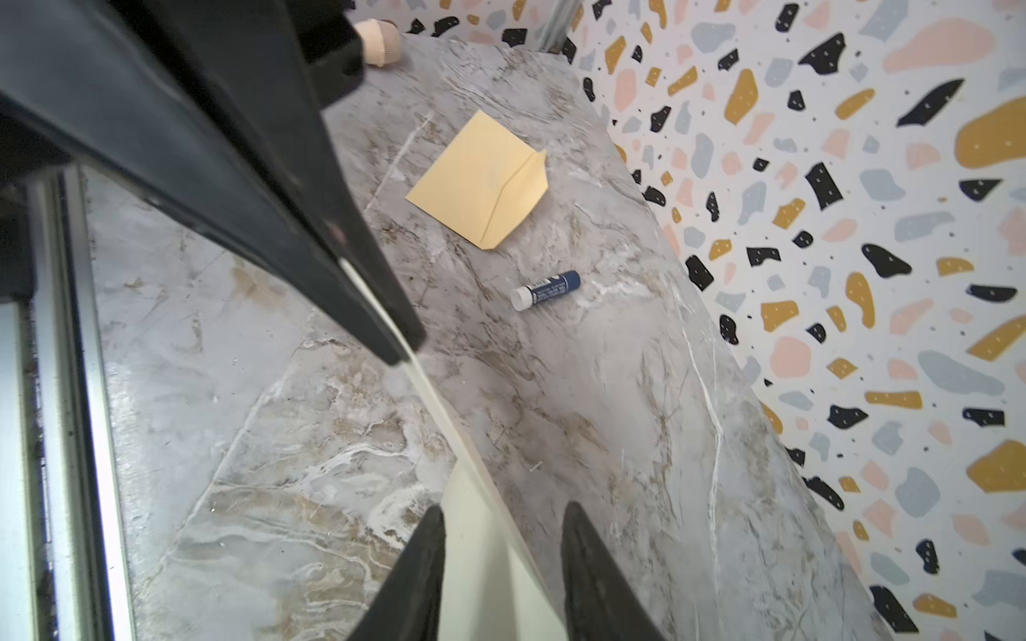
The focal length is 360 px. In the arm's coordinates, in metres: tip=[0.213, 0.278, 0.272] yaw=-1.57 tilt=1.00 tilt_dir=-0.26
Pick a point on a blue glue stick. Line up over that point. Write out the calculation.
Blue glue stick: pixel (546, 289)
Spot straight below the gripper: (386, 522)
Gap right in the image ≈ 0.152 m
Gap up in the image ≈ 0.232 m
Image right, in the arm's axes = (cos(yaw), sin(yaw)) = (cos(-1.57), sin(-1.57)) = (0.001, -1.000)
Image up, in the arm's axes = (-sin(yaw), cos(yaw)) = (1.000, 0.001)
Move = gap right × image right + gap up × image up = 0.152 × (0.001, -1.000) + 0.232 × (1.000, 0.001) = (0.232, -0.152) m
Target = tip + move = (0.213, 0.278) + (0.232, -0.152) = (0.445, 0.126) m
Length of the move = √(0.232² + (-0.152)²) = 0.277 m
Lined up to begin with (within 0.02 m)? 0.277 ≥ 0.02, so no
